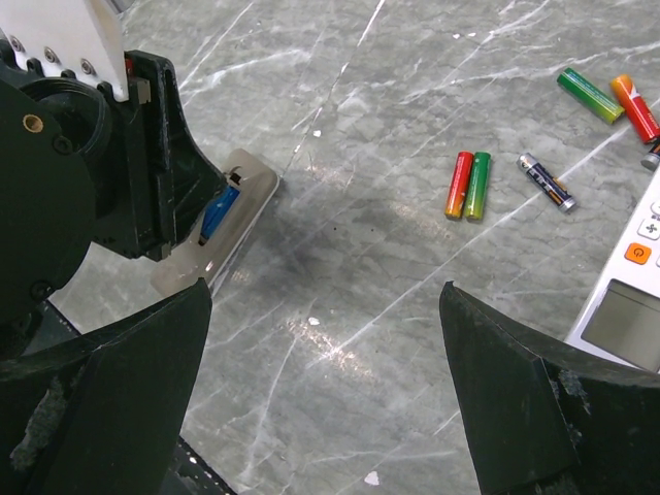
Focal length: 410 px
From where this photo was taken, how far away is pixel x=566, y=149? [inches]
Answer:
Its depth is about 9.8 in.
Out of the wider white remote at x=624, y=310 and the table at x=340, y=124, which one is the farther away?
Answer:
The table is further.
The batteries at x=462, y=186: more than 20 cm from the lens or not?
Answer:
Yes.
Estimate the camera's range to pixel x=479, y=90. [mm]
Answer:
About 275 mm from the camera.
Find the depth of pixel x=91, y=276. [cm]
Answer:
The depth is 37.3 cm.
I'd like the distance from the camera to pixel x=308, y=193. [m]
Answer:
About 0.308 m from the camera.
